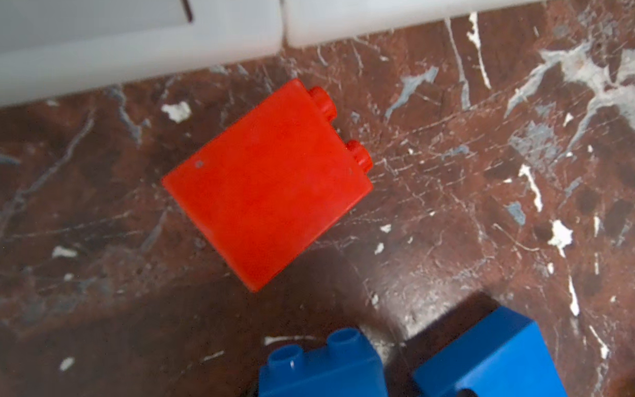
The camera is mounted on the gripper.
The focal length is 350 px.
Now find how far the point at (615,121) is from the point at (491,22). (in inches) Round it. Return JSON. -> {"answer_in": 2}
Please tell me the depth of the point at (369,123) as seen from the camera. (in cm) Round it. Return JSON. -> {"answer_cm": 10}
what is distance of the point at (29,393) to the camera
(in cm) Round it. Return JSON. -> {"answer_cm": 9}
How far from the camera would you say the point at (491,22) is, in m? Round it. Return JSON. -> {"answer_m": 0.11}
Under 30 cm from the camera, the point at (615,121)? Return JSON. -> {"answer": true}
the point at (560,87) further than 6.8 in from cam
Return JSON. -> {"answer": false}
